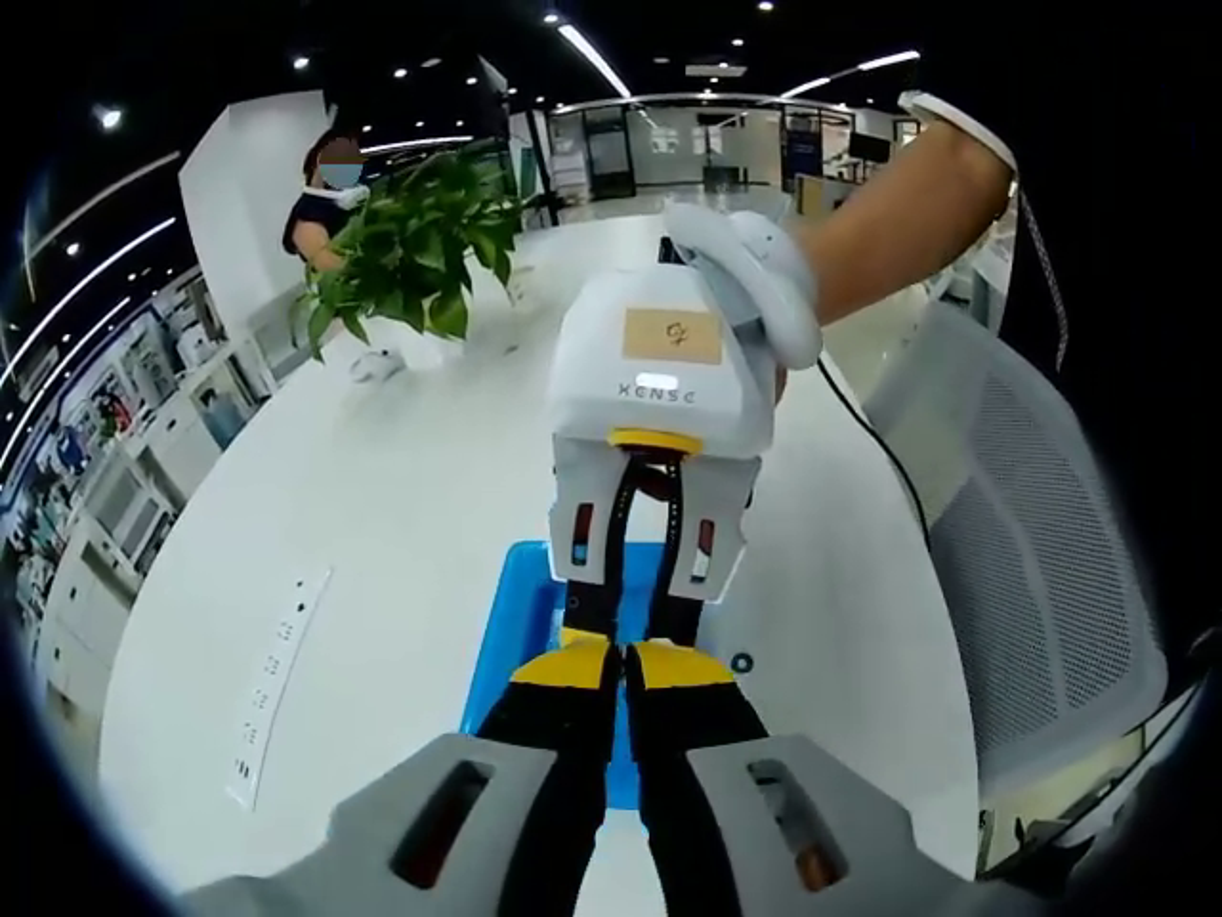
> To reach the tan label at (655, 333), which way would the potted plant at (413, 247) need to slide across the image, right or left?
Right.
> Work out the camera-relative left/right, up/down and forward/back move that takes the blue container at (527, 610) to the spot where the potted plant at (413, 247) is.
Left by 0.197 metres / up by 0.381 metres / forward by 0.140 metres.
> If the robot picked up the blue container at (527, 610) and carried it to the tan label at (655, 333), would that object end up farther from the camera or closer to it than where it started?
Closer.
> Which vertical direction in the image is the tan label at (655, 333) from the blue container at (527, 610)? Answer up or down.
Up.
